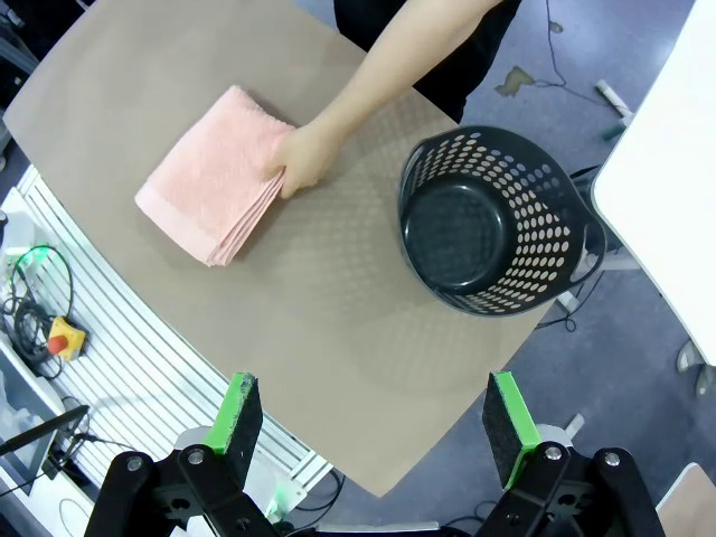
more distant: the point at (90,321) or the point at (234,196) = point at (90,321)
Euclidean distance the point at (87,153) to the point at (515,175) (centimetres) = 78
distance camera to the point at (482,482) (centimetres) = 162
spatial distance the point at (90,321) to the point at (482,482) (centimetres) = 168
viewer distance to the point at (282,514) (centimetres) = 77
